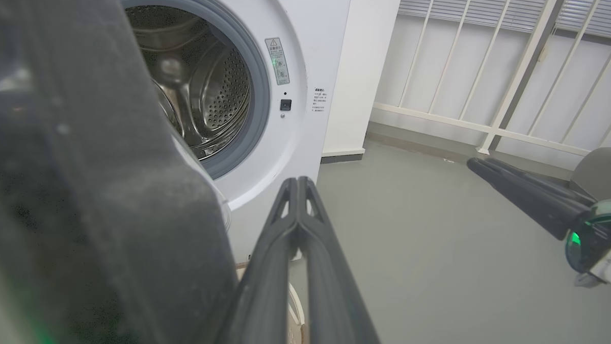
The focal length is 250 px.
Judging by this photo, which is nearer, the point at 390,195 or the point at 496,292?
the point at 496,292

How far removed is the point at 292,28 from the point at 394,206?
0.87 meters

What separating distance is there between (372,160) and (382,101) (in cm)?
51.6

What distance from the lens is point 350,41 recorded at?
1070 millimetres

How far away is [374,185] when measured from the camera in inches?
48.06

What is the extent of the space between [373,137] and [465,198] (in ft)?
2.34

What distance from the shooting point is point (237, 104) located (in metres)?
0.50

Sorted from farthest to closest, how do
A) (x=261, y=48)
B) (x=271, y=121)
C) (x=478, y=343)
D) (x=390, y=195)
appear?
(x=390, y=195)
(x=478, y=343)
(x=271, y=121)
(x=261, y=48)

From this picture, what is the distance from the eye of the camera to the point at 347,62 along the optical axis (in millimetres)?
1121

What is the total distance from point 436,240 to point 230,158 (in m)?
0.82

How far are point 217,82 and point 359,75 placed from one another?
887 millimetres

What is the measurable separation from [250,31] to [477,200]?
4.243 ft

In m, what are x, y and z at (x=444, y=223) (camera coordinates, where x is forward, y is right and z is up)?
(1.028, 0.572, -0.211)

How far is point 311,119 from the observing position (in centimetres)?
52.2

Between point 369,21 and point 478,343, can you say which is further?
point 369,21

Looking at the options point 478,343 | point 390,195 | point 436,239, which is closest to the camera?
point 478,343

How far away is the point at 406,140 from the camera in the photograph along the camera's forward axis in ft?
5.83

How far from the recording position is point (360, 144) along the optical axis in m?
1.40

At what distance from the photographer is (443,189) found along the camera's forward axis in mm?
1276

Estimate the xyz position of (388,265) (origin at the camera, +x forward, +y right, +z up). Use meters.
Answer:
(0.803, 0.263, -0.298)

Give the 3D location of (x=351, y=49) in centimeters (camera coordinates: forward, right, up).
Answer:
(110.8, 20.4, 55.0)

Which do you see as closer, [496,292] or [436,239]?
[496,292]

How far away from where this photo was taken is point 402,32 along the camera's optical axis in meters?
1.43
